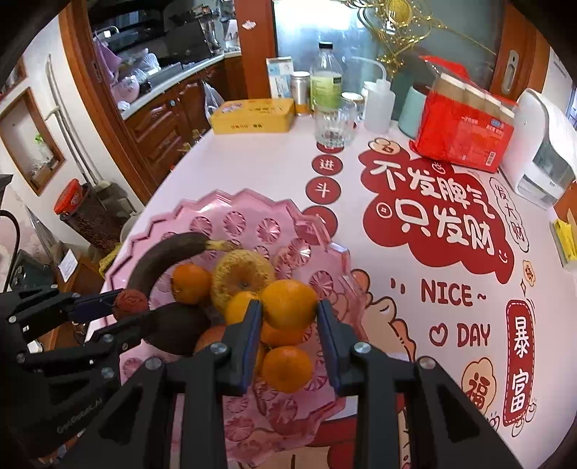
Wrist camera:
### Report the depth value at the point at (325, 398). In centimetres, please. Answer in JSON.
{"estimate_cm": 13.9}

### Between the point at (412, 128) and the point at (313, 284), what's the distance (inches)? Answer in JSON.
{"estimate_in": 17.9}

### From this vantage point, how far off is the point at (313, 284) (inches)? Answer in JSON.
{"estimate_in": 8.4}

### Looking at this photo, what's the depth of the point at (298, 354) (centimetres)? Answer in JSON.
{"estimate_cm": 15.8}

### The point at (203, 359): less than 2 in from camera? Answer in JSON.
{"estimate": false}

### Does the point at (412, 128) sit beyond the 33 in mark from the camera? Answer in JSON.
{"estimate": false}

